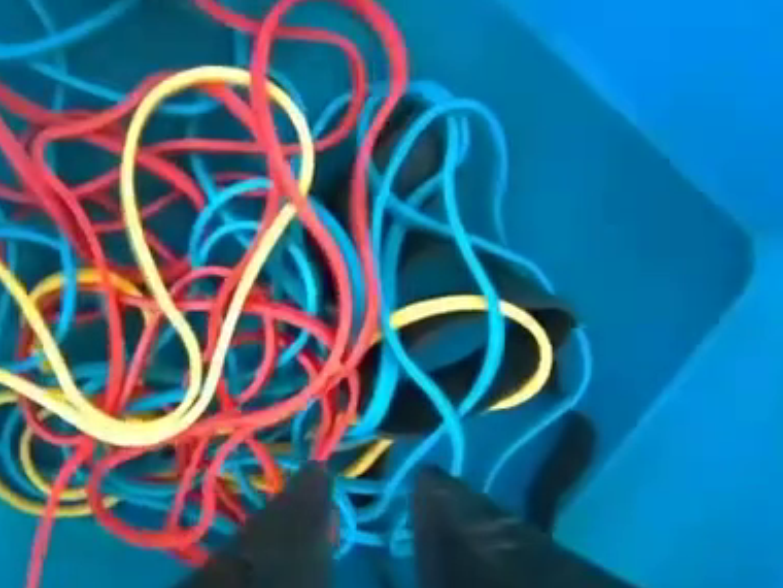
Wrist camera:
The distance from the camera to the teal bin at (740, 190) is 18.3 cm.
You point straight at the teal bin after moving 10.8 cm right and 4.1 cm up.
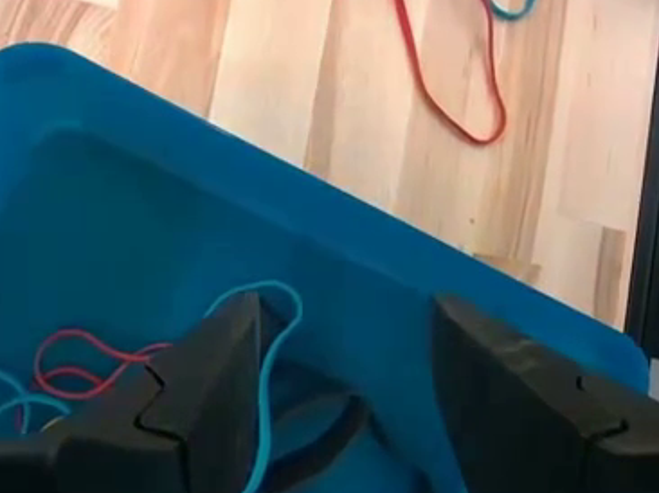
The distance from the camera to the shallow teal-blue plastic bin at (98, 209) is 22.4 cm.
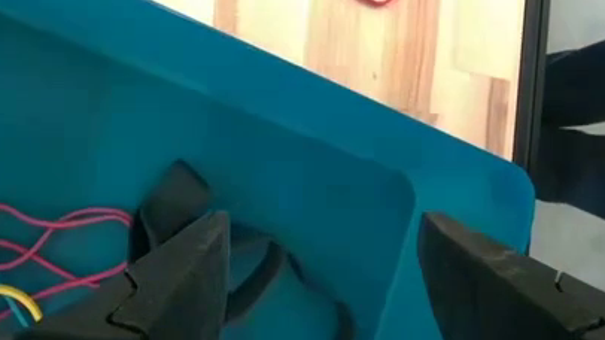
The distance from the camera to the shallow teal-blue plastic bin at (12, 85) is 18.7 cm.
